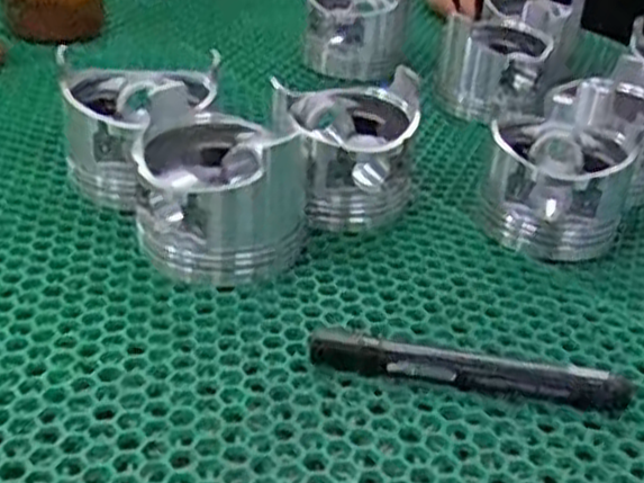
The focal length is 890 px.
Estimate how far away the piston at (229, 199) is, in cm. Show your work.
Opposite edges: (180, 88), (180, 280)
Physical span ≈ 10.2 cm
Apparent span = 280 − 88 = 192 px
Distance from the camera = focal length × physical span ÷ apparent span = 890 × 10.2 ÷ 192 = 47.3 cm
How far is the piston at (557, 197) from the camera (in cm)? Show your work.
Opposite edges: (482, 176), (624, 203)
Physical span ≈ 8.6 cm
Apparent span = √((624 − 482)² + (203 − 176)²) = 145 px
Distance from the camera = focal length × physical span ÷ apparent span = 890 × 8.6 ÷ 145 = 52.8 cm
